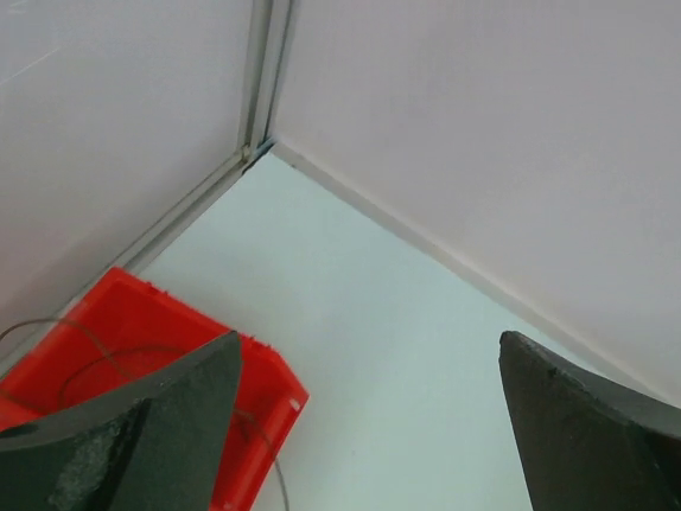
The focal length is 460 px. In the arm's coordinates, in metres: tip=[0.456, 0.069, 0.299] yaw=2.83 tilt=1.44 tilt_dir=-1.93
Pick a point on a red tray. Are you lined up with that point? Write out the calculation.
Red tray: at (137, 319)
Going straight down, the gripper lands at: (266, 473)
Gap right in the image ≈ -0.116 m
Gap up in the image ≈ 0.105 m
Image right, in the arm's axes = (cos(yaw), sin(yaw)) = (cos(2.83), sin(2.83)) = (-0.952, 0.307)
Image up, in the arm's axes = (-sin(yaw), cos(yaw)) = (-0.307, -0.952)
Move = gap right · image right + gap up · image up = -0.116 · (-0.952, 0.307) + 0.105 · (-0.307, -0.952) = (0.078, -0.136) m
Goal = tip + move = (0.456, 0.069) + (0.078, -0.136) = (0.534, -0.067) m
Distance to move = √(0.078² + (-0.136)²) = 0.157 m
Lined up (within 0.02 m)? 0.157 ≥ 0.02, so no
